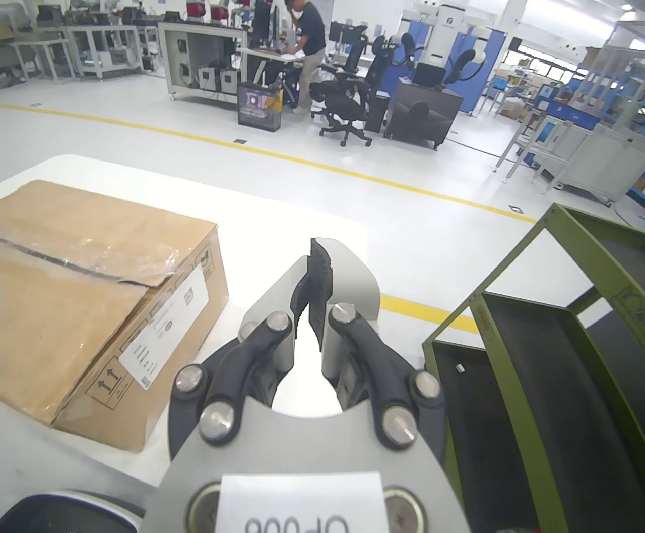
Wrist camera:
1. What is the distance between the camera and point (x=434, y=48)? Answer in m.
About 2.84 metres.
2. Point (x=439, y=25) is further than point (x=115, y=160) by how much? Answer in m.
About 0.74 metres.
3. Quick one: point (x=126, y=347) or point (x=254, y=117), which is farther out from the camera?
Point (x=254, y=117).
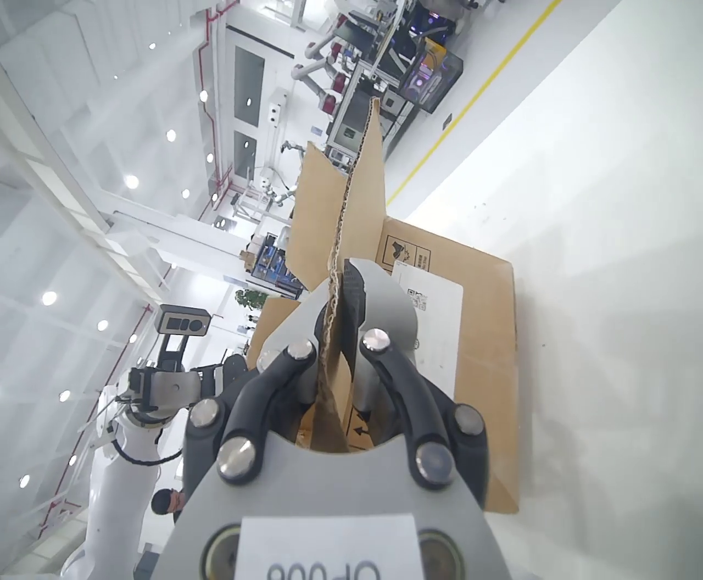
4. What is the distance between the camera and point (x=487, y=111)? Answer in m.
About 1.64 metres.
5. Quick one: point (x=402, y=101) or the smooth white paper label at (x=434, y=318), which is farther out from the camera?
Point (x=402, y=101).
